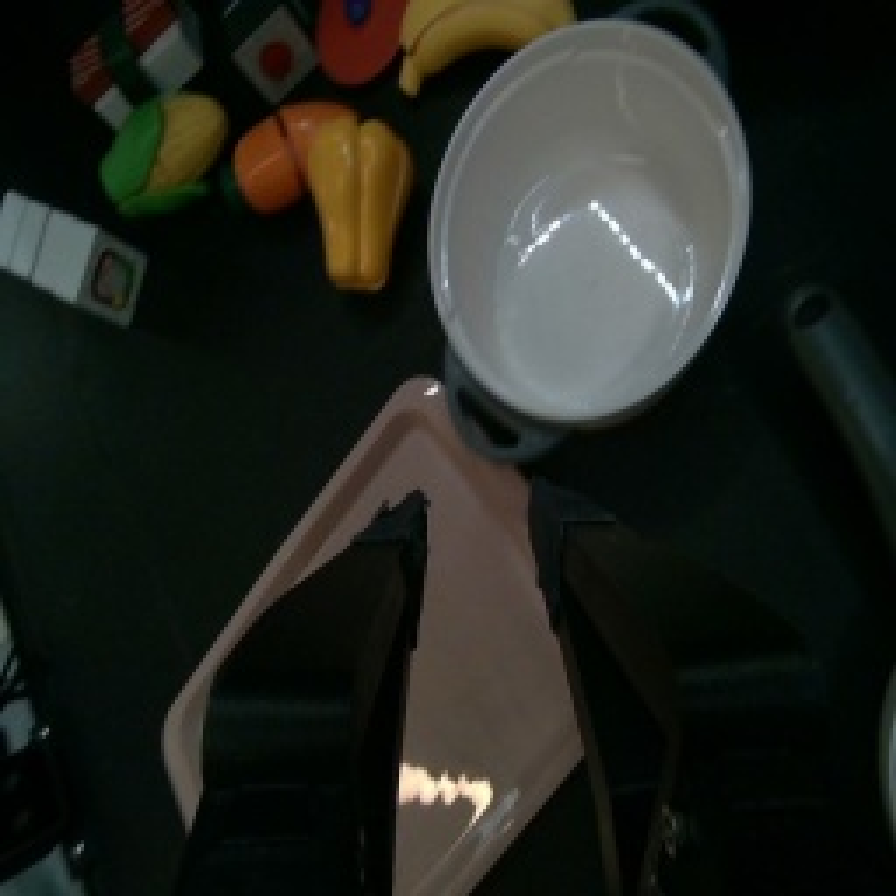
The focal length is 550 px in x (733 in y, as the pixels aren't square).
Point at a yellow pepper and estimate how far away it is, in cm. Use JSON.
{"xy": [358, 173], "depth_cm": 28.8}
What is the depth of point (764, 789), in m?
0.068
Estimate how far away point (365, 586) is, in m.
0.095
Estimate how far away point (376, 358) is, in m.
0.305
